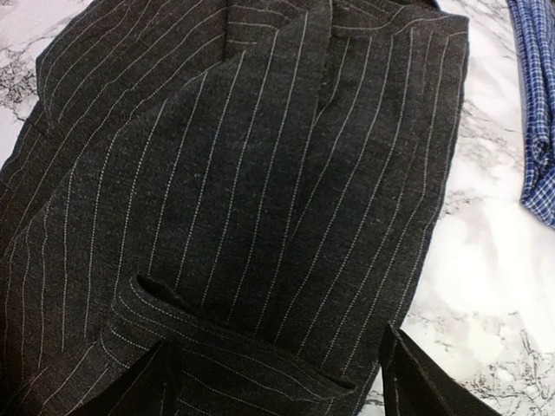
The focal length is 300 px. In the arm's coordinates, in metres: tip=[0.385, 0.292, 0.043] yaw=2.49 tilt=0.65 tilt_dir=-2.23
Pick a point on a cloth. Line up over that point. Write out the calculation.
Cloth: pixel (277, 373)
Where the gripper would land: (273, 352)
Offset right in the picture ≈ 0.002 m
Offset up in the picture ≈ -0.011 m
Picture right, in the arm's axes = (cos(yaw), sin(yaw)) = (cos(2.49), sin(2.49)) = (-0.795, 0.606)
Picture up, in the arm's axes = (-sin(yaw), cos(yaw)) = (-0.606, -0.795)
Move = offset right · picture right + offset up · picture up = 0.002 · (-0.795, 0.606) + (-0.011) · (-0.606, -0.795) = (0.005, 0.010) m
New position = tip + move = (0.385, 0.292) + (0.005, 0.010) = (0.390, 0.302) m
Distance to move = √(0.005² + 0.010²) = 0.011 m
Lined up before moving (within 0.02 m)? 0.011 < 0.02, so yes
